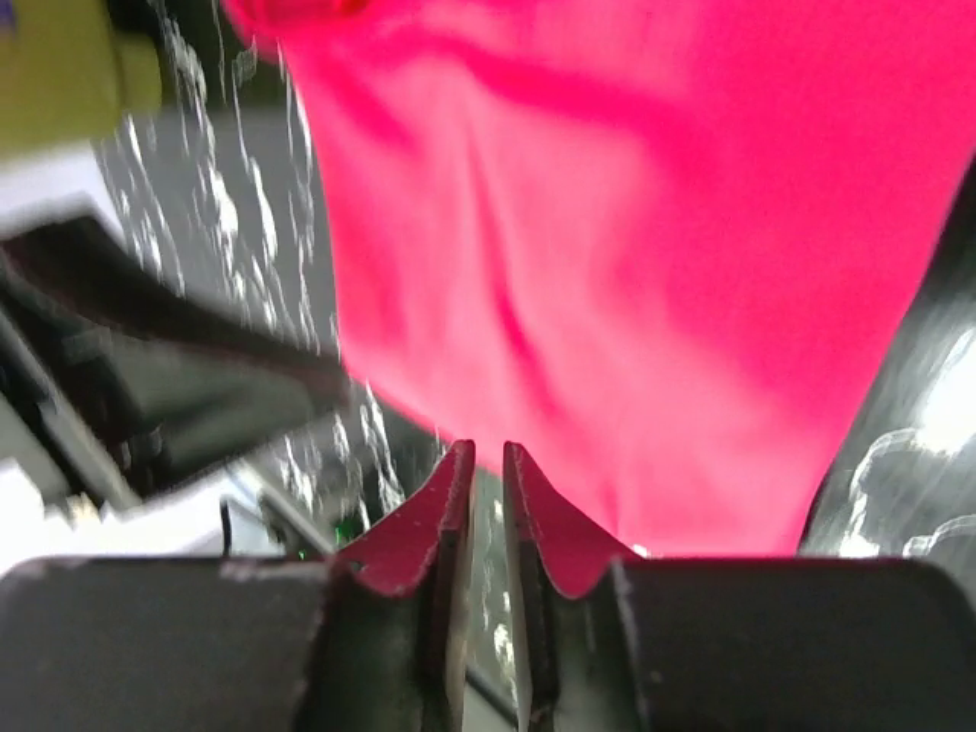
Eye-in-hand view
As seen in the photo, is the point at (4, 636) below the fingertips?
yes
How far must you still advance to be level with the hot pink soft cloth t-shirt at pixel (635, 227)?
57 millimeters
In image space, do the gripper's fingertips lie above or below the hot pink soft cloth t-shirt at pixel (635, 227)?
below
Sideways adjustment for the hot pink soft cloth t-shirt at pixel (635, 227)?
42 millimeters to the right
